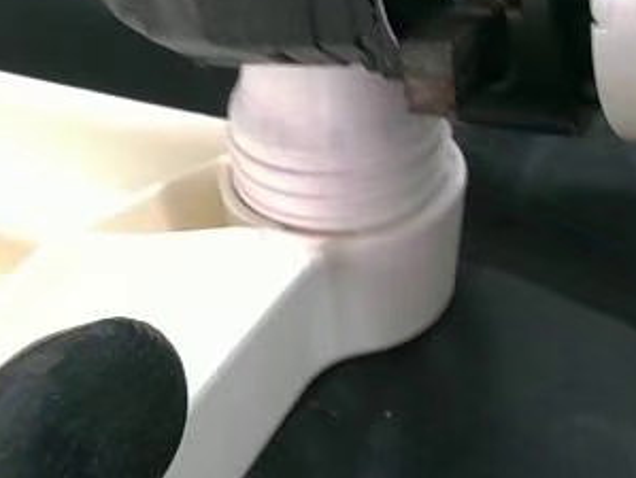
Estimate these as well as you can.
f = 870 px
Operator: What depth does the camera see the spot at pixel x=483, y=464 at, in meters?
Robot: The spot at pixel x=483, y=464 sits about 0.167 meters away.
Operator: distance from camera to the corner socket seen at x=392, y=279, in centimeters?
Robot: That's 18.0 centimeters.
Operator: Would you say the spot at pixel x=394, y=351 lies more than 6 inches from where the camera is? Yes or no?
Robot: yes
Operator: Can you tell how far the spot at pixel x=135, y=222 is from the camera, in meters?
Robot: Looks like 0.187 meters.
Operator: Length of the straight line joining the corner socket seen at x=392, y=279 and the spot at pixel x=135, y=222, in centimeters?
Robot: Close to 5.6 centimeters.
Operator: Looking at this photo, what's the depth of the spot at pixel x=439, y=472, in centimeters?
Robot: The depth is 16.7 centimeters.
